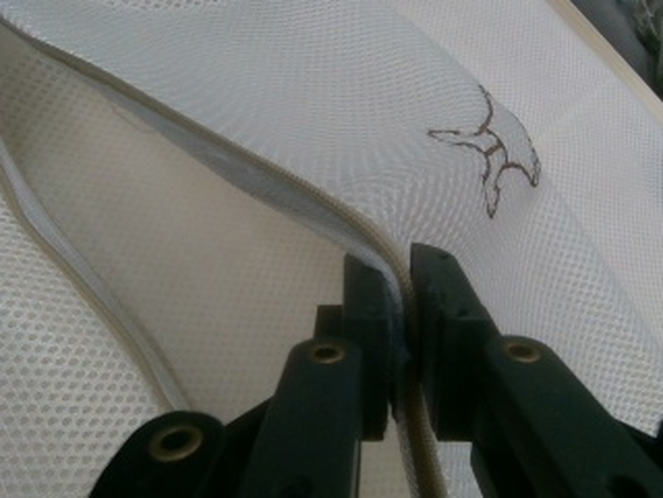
So how far is the point at <626, 320> from the point at <378, 25>? Measure in centimetres. 23
What's the camera's distance to the point at <183, 73>? Measure in centimetres. 23
Quick one: depth of the point at <378, 25>? Measure in centimetres. 28
If you stretched a string from the point at <452, 71> straight to the point at <21, 453>, how long would it be? Measure in centimetres. 28
The point at <21, 453> or the point at <568, 374>, farther from camera? point at <21, 453>
Looking at this photo, what's the depth of the point at <593, 287>? Measure in centimetres. 25
Camera distance of the point at <626, 320>? Measure in centimetres. 25
